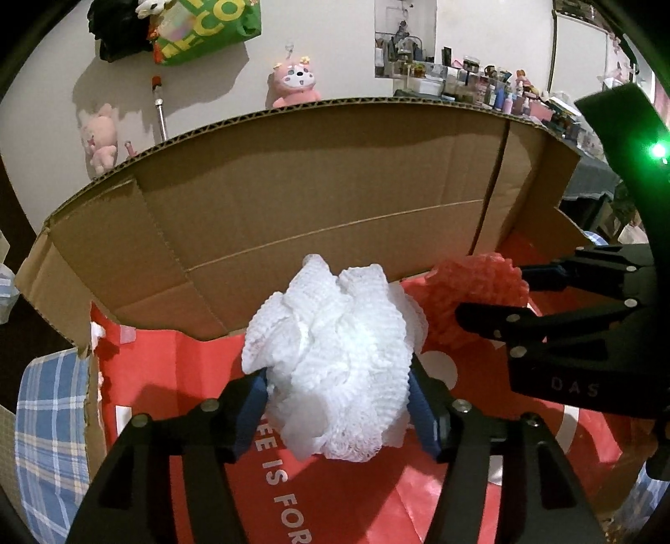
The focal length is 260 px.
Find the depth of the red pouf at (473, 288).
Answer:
137 millimetres.
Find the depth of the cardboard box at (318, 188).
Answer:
120 millimetres.
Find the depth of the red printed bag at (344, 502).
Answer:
108 millimetres.
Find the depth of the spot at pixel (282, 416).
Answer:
90 millimetres.
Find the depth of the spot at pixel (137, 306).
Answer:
126 millimetres.
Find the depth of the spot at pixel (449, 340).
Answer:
153 millimetres.
